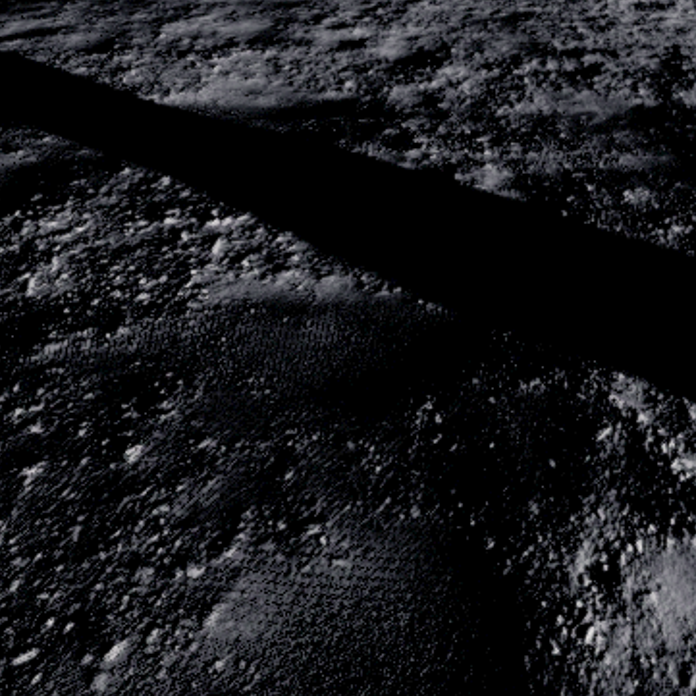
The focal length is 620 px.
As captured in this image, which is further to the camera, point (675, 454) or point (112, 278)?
point (112, 278)

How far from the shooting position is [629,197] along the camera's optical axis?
5.49 meters

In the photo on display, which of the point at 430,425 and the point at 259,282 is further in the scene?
the point at 259,282

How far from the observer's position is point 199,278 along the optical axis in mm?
3744

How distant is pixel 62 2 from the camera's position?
865cm

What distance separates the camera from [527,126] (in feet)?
22.2

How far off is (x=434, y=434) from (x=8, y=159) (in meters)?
4.07

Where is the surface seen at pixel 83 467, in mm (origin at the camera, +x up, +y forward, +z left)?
(-426, 2452, 991)

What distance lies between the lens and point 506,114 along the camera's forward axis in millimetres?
7009

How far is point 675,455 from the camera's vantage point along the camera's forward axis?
2.90 metres

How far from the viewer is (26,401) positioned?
2.72 metres

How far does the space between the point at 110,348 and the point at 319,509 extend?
1417 mm

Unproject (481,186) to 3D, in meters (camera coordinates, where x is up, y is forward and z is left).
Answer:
(1.47, 5.35, -1.20)

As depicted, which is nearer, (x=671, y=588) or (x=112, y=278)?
(x=671, y=588)

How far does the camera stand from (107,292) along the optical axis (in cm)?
353

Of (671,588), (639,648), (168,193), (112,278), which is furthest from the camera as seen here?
(168,193)

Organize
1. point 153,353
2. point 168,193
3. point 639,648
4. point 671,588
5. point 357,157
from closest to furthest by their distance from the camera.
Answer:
point 639,648 < point 671,588 < point 153,353 < point 168,193 < point 357,157

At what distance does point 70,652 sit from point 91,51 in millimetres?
7275

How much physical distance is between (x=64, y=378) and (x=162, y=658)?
4.72 ft

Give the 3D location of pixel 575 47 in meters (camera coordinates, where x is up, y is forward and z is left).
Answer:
(4.80, 9.10, -3.63)

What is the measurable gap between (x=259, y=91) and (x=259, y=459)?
5448mm

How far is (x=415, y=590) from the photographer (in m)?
2.15

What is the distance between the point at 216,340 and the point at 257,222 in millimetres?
1365
